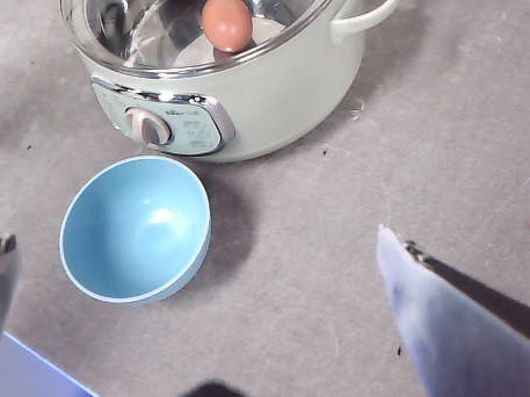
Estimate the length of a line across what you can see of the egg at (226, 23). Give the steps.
True size ≈ 4.3 cm
Opposite edges: (202, 23), (252, 23)
Apparent size = 252 - 202 = 50 px
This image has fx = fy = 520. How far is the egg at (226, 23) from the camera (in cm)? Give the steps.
Depth = focal length × true size / apparent size = 520 × 4.3 / 50 = 44.7 cm
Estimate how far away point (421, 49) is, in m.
0.477
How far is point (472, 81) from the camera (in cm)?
44.6
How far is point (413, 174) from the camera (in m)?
0.416
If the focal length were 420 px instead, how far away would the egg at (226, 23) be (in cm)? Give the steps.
Depth = focal length × true size / apparent size = 420 × 4.3 / 50 = 36.1 cm
